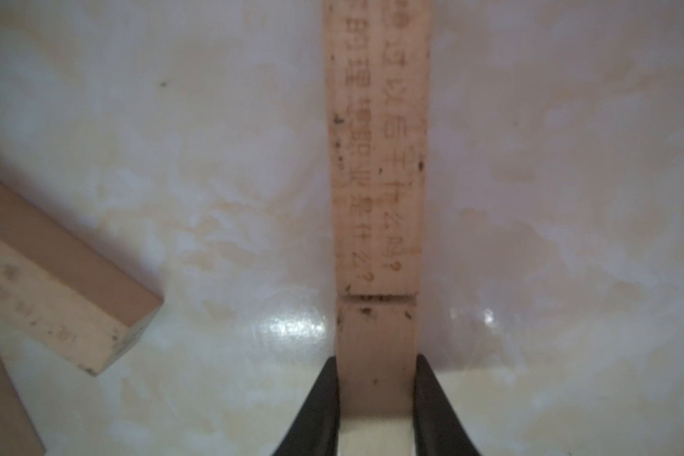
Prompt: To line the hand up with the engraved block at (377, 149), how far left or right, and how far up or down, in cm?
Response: Right 0.1 centimetres / up 7.4 centimetres.

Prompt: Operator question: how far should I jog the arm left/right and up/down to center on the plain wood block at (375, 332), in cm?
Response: Right 0.1 centimetres / up 2.6 centimetres.

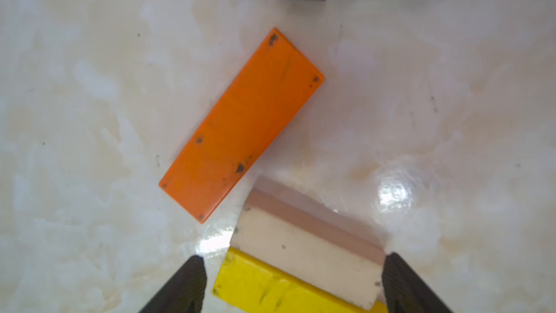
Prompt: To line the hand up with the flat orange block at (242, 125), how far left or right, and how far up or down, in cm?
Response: Left 2.2 centimetres / up 4.0 centimetres.

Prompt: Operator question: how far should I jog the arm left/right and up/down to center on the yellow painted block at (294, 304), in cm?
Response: Right 0.2 centimetres / down 3.8 centimetres.

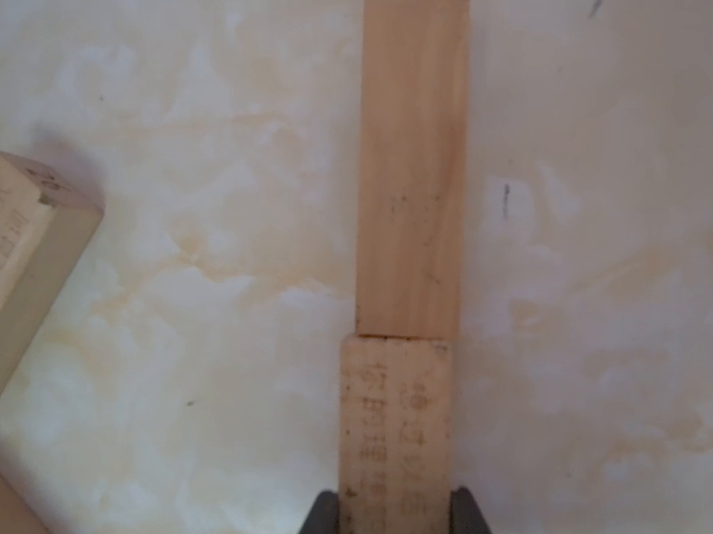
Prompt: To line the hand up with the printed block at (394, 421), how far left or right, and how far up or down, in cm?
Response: Right 0.1 centimetres / up 2.3 centimetres.

